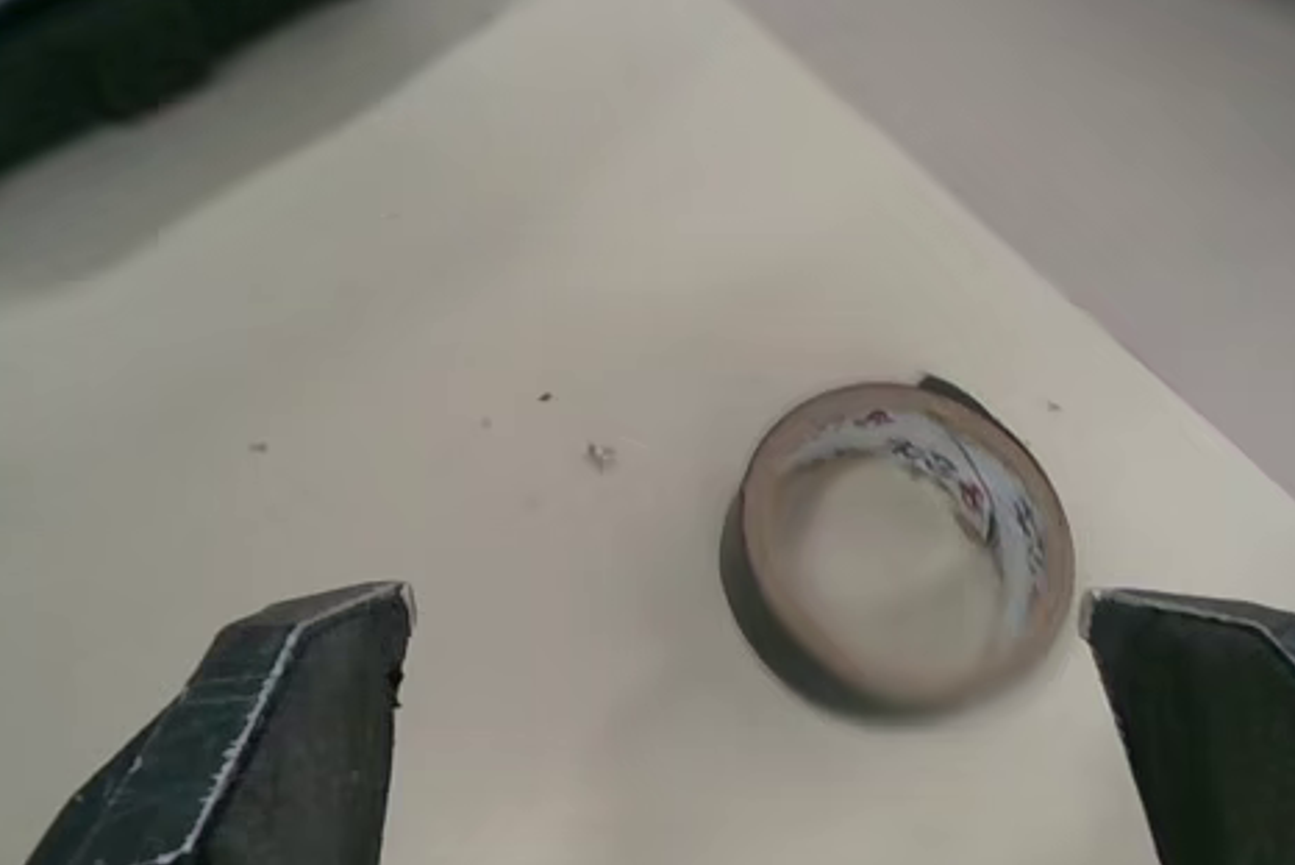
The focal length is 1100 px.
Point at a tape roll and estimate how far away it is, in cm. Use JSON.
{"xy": [924, 426], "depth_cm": 17.9}
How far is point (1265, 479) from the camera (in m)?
0.198
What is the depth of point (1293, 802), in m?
0.072
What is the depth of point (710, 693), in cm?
16.6
